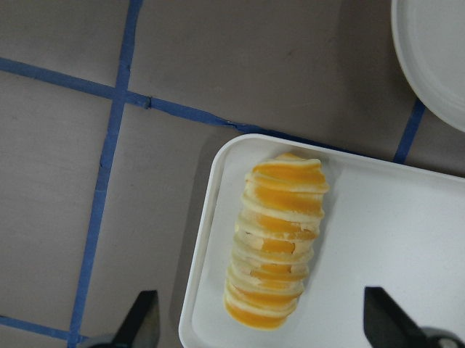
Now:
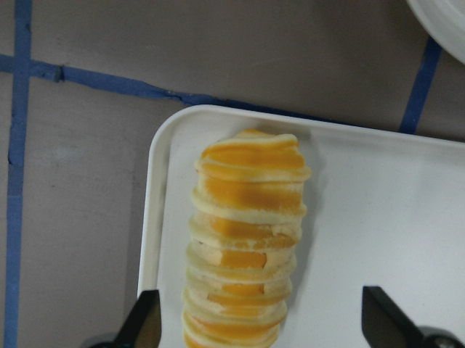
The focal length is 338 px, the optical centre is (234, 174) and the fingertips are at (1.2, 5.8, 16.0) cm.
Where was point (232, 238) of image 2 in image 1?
[273, 230]
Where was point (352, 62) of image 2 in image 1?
[362, 110]
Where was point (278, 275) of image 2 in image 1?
[302, 259]
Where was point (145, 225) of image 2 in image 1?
[202, 219]
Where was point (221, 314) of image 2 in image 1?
[259, 286]
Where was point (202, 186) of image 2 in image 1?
[252, 192]
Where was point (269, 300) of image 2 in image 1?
[294, 277]
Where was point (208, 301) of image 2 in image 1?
[249, 276]
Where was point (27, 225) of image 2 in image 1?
[107, 213]
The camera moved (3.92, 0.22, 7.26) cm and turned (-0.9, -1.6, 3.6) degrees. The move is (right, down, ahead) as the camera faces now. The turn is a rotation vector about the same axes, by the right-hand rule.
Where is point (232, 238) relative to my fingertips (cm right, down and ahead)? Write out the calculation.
Same point in image 1: (273, 230)
Lens distortion: small
With the camera's turn undone = (273, 230) rotated by (0.9, 1.6, -3.6) degrees = (286, 222)
Shift in x = 286 - 232 = 54 px
Pixels from centre = 286 - 234 = 52 px
Depth = (focal length * move right - pixels from centre * move ahead) / shift = (338 * 3.92 - 52 * 7.26) / 54 = (1324.96 - 377.52) / 54 = 947.44 / 54 = 17.5 cm
Right of the camera = (x - centre x) * depth / focal length = (232 - 234) * 17.5 / 338 = -0.1 cm
Down from the camera = (y - centre y) * depth / focal length = (238 - 174) * 17.5 / 338 = 3.3 cm
From the fingertips = (right, down, depth) - fingertips = (-0.1, 3.3, 17.5) - (1.2, 5.8, 16.0) = (-1.3, -2.5, 1.5) cm
Between the fingers? no
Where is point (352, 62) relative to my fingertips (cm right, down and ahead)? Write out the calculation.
Same point in image 1: (362, 110)
Lens distortion: small
With the camera's turn undone = (362, 110) rotated by (0.9, 1.6, -3.6) degrees = (369, 95)
Shift in y = 95 - 62 = 33 px
Pixels from centre = 95 - 174 = -79 px
Depth = (focal length * move down - pixels from centre * move ahead) / shift = (338 * 0.22 - (-79) * 7.26) / 33 = (74.36 - (-573.54)) / 33 = 647.9 / 33 = 19.6 cm
Right of the camera = (x - centre x) * depth / focal length = (352 - 234) * 19.6 / 338 = 6.8 cm
Down from the camera = (y - centre y) * depth / focal length = (62 - 174) * 19.6 / 338 = -6.5 cm
From the fingertips = (right, down, depth) - fingertips = (6.8, -6.5, 19.6) - (1.2, 5.8, 16.0) = (5.6, -12.3, 3.6) cm
Between the fingers? no
